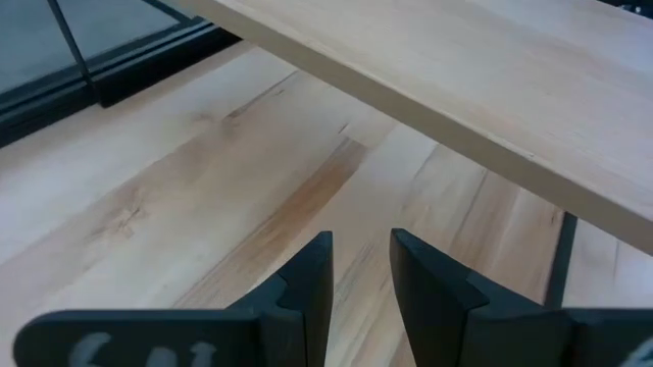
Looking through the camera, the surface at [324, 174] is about 29 cm away.
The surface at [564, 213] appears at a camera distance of 30 cm.
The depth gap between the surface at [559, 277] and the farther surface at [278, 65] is 12 cm.
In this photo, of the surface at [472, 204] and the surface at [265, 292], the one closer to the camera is the surface at [265, 292].
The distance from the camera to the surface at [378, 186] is 29 cm.
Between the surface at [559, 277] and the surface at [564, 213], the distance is 7 cm.
